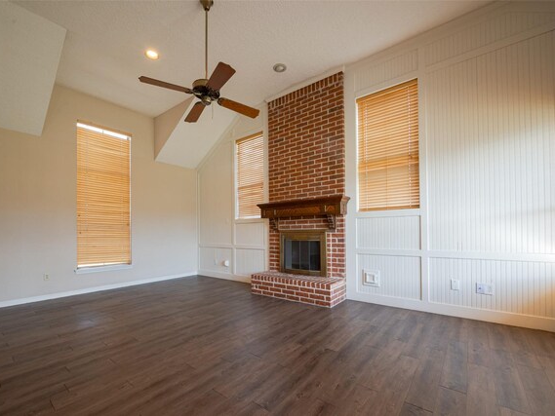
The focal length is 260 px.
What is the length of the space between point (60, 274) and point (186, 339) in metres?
3.04

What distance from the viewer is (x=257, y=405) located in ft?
5.25

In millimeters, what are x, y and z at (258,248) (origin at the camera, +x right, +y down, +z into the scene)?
(-351, 771, 4971)

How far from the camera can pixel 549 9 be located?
104 inches

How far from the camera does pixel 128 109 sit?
5.18 m

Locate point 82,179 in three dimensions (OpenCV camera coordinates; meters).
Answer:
(-3.38, -0.49, 4.55)

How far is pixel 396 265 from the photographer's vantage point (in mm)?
3474

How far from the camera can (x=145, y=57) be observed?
365cm

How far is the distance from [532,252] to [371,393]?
7.55 ft

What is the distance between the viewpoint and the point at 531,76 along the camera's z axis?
2723mm

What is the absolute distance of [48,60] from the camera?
10.8 feet

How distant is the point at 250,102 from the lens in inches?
198

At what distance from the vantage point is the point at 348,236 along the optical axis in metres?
3.87

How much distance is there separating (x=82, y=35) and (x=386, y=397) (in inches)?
186

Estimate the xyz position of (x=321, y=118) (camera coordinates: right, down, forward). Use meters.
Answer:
(0.69, -1.42, 4.19)

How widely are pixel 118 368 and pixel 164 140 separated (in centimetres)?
429

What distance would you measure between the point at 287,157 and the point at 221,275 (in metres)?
2.87

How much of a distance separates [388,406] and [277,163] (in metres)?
3.79

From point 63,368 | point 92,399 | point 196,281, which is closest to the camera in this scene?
point 92,399

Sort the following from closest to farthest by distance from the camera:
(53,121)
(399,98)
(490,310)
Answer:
(490,310)
(399,98)
(53,121)

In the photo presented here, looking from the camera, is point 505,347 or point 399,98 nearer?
point 505,347

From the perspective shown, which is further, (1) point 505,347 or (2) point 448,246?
(2) point 448,246

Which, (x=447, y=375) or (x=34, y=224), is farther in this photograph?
(x=34, y=224)
